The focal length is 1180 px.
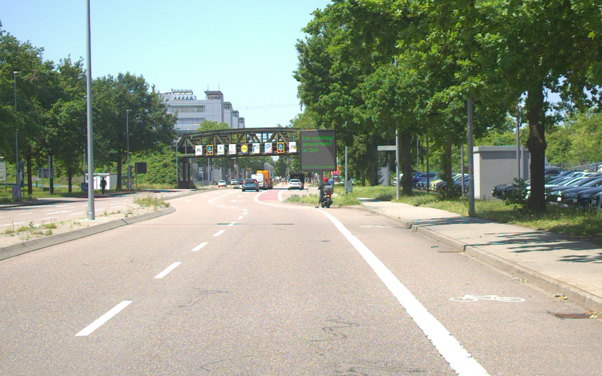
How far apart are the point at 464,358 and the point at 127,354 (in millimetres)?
2874

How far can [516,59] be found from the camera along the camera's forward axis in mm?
20734

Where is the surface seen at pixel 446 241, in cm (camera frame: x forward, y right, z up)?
(2722, 336, -122)

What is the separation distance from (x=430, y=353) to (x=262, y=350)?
147 centimetres

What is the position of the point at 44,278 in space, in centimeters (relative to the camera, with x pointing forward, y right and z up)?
(1685, -367, -129)

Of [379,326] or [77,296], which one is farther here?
[77,296]

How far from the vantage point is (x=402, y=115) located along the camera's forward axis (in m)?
52.7

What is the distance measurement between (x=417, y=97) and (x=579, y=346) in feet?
138

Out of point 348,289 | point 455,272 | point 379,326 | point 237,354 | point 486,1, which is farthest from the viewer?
point 486,1

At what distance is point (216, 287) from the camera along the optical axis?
15.9m

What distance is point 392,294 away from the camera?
15.2 meters

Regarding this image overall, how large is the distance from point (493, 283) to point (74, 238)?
12.0 meters

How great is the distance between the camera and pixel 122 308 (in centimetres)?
1334

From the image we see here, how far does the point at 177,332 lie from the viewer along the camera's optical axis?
11.4 metres

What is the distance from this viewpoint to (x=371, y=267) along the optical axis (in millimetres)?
19404

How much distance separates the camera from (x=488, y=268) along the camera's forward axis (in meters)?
19.5

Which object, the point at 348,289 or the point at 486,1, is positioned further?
the point at 486,1

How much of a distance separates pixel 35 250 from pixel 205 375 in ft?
45.2

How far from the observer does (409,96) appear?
52.3m

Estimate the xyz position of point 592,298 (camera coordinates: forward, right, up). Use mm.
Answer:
(13863, 3432, -1291)

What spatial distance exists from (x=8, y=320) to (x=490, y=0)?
11967 millimetres

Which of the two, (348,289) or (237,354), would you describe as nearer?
(237,354)

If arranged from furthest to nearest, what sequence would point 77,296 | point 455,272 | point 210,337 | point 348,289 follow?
point 455,272
point 348,289
point 77,296
point 210,337
